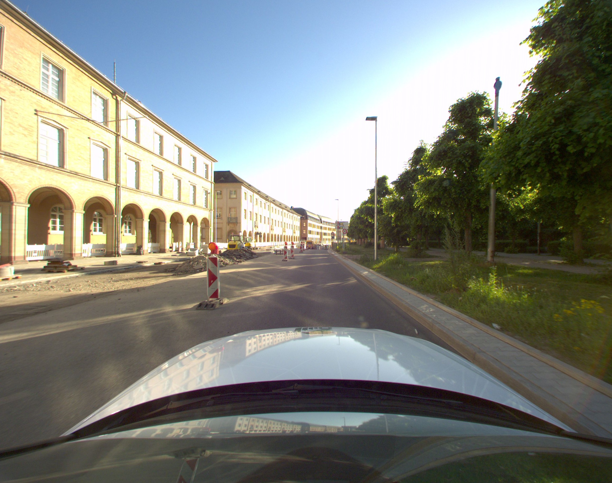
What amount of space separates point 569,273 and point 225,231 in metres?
46.9

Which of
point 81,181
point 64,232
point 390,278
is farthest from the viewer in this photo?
point 64,232

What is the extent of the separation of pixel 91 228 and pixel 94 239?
0.91 meters

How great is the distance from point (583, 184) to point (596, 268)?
280cm

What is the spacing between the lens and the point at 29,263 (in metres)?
13.1

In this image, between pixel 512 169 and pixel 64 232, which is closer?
pixel 512 169

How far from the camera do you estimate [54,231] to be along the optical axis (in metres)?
17.4

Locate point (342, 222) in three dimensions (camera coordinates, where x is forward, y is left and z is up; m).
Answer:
(31.02, -4.37, 2.42)

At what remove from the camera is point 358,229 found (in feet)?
160

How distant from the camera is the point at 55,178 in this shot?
47.5ft

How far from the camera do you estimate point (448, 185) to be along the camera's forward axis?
12772mm

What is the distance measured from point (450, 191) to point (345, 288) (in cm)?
998

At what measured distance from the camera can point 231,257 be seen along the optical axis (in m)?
16.8

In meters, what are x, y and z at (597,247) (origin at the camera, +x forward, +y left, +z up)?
(22.83, -28.67, -0.73)

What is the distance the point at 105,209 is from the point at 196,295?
22.1 metres

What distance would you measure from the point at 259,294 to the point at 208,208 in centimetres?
3080

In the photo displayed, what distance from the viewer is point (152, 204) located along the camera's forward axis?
904 inches

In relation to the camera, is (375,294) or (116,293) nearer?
(375,294)

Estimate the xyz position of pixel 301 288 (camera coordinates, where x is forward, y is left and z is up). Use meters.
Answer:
(7.54, 0.29, -1.56)

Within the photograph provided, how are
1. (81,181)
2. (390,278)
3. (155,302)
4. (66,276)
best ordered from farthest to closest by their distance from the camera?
1. (81,181)
2. (66,276)
3. (390,278)
4. (155,302)

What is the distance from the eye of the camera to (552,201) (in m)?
14.1

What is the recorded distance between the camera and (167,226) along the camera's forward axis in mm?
25083
